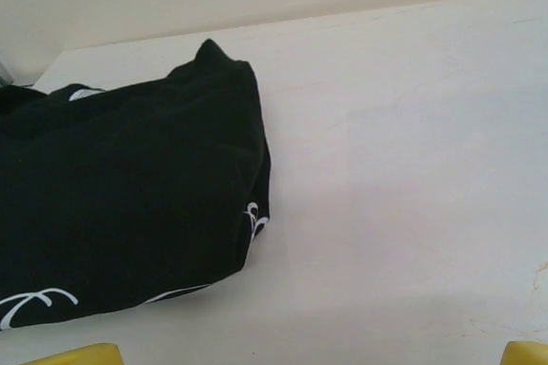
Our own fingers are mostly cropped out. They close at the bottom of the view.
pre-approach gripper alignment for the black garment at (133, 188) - left 7.9 centimetres, then up 1.3 centimetres
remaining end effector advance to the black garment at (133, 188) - 8.8 centimetres
